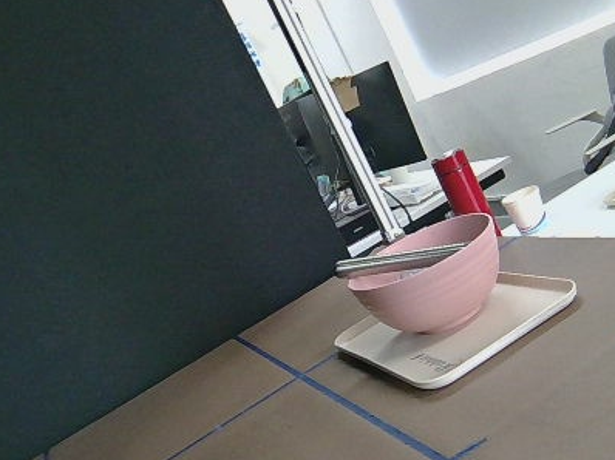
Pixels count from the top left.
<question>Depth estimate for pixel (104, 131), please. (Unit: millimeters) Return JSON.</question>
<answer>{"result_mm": 1285}</answer>
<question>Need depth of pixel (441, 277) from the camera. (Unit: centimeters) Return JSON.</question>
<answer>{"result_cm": 81.9}</answer>
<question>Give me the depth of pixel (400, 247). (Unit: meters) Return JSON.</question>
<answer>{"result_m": 0.996}</answer>
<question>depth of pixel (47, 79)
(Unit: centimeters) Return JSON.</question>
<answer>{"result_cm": 125.2}</answer>
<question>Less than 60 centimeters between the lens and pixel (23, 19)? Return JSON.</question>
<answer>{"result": false}</answer>
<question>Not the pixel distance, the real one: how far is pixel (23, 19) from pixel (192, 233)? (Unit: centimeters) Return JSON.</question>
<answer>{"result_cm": 47.1}</answer>
